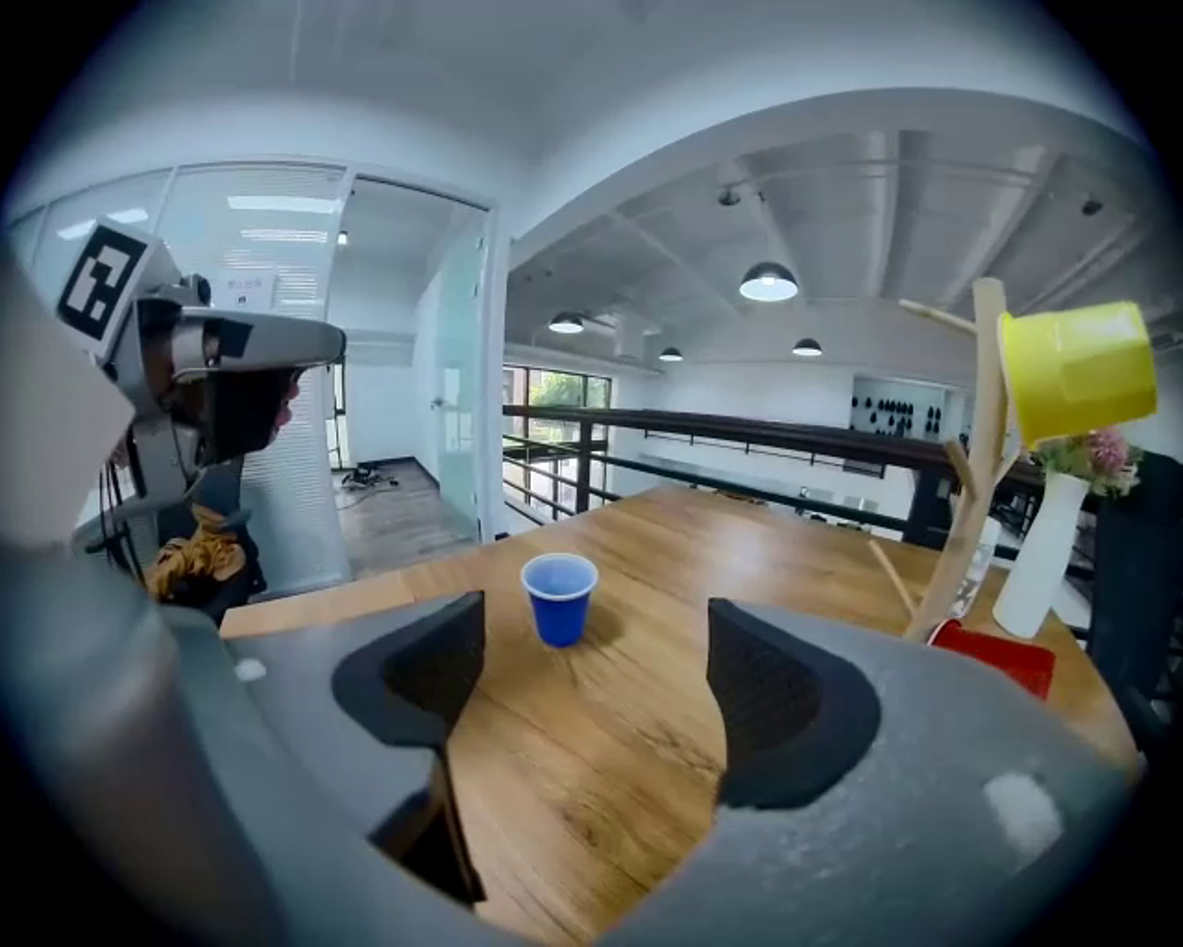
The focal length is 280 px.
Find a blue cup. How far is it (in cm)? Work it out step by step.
Position in the image: (561, 579)
Edge pixels: (560, 553), (560, 646)
Apparent span = 646 - 553 = 93 px
Physical span ≈ 9.4 cm
Depth = focal length × physical span / apparent span = 280 × 9.4 / 93 = 28.3 cm
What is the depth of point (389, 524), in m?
2.041
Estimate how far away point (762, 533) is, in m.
0.508
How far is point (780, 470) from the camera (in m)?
5.649
